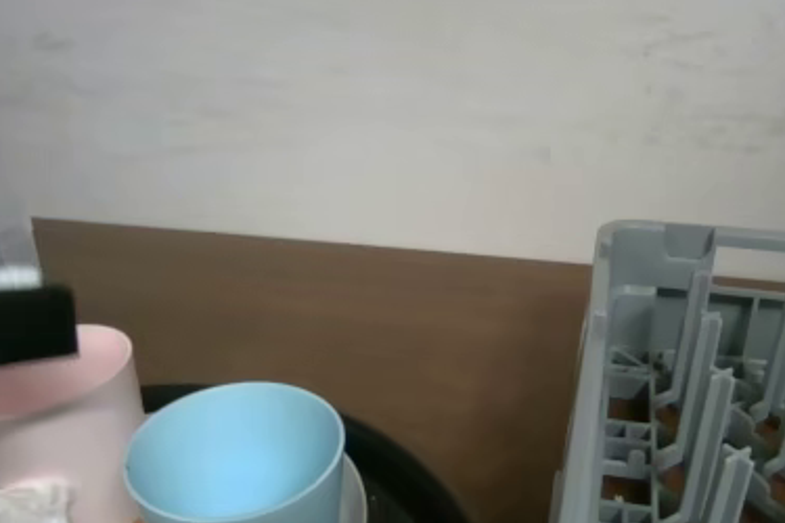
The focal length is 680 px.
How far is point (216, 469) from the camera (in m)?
0.275
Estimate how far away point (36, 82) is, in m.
0.640
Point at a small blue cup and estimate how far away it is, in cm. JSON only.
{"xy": [235, 463], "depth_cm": 27.8}
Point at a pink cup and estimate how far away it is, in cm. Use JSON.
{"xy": [38, 417], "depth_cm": 26.1}
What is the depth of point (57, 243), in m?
0.657
